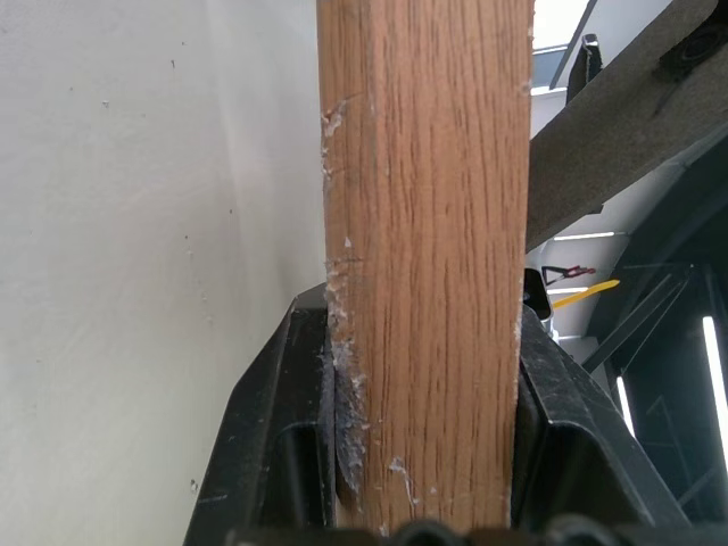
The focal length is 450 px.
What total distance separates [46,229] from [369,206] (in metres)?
0.10

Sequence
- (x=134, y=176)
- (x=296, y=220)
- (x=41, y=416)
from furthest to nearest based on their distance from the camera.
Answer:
(x=296, y=220) > (x=134, y=176) > (x=41, y=416)

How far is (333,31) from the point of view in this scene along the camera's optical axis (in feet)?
0.20

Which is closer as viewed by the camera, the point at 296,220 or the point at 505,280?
the point at 505,280

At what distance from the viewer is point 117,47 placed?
14.0cm

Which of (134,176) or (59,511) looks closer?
(59,511)

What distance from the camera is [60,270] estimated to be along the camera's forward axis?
116mm

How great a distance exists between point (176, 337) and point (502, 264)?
0.427 ft

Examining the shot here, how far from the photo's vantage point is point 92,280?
0.12 meters

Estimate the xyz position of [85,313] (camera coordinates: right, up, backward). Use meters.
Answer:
(-0.077, -0.011, -0.122)

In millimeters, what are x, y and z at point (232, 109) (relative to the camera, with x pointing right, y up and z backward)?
(-61, 76, -205)

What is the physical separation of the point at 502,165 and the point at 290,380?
42 millimetres

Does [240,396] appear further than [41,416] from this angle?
No

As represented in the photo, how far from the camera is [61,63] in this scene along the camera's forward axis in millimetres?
120

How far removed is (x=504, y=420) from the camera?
0.06m

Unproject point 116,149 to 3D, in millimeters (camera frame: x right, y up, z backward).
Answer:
(-77, 39, -138)

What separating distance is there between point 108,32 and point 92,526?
0.14m

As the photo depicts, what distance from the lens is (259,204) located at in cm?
22.4

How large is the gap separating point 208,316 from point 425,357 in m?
0.13

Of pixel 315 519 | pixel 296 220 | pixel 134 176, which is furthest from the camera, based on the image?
pixel 296 220

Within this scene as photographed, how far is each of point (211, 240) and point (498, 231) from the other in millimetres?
146

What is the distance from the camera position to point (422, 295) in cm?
6.0

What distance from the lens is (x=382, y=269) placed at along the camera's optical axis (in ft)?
0.20
